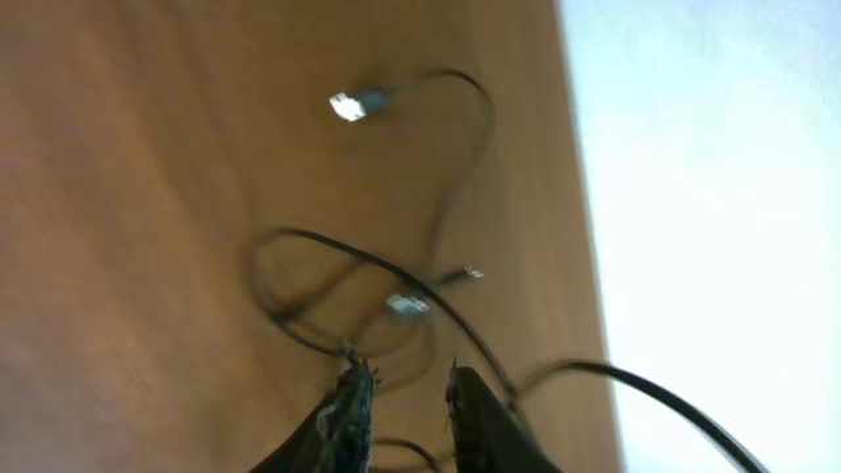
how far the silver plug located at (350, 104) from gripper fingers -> 0.258 meters away.
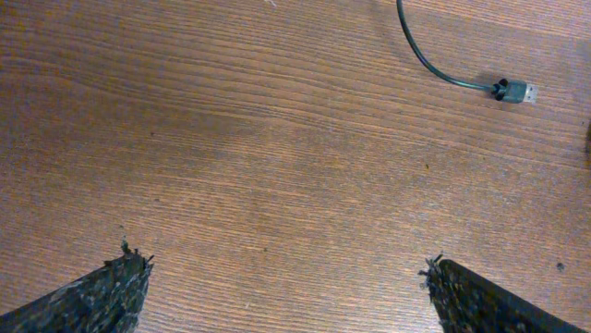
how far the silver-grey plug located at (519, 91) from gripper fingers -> 0.211 meters away.
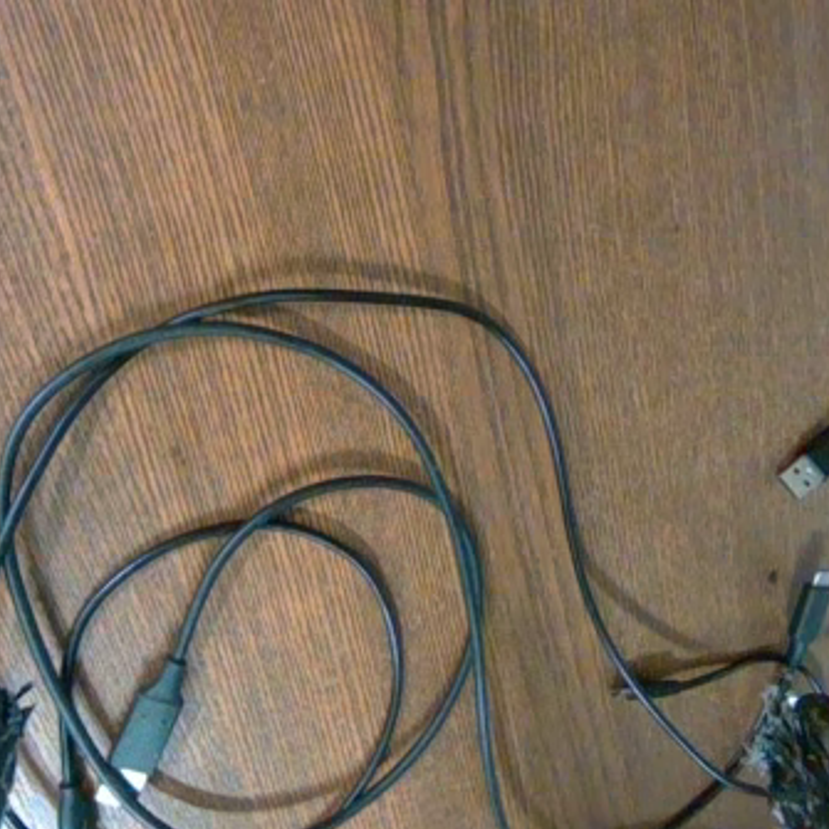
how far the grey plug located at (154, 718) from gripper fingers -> 0.170 meters away.
